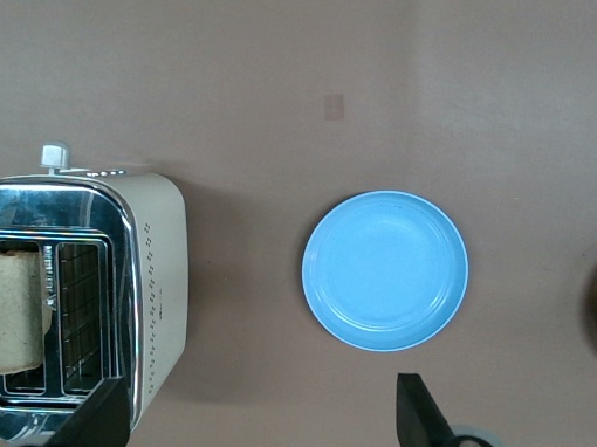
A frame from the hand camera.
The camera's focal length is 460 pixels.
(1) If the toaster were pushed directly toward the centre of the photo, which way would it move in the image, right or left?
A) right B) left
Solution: A
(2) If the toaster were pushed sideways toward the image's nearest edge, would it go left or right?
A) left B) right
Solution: A
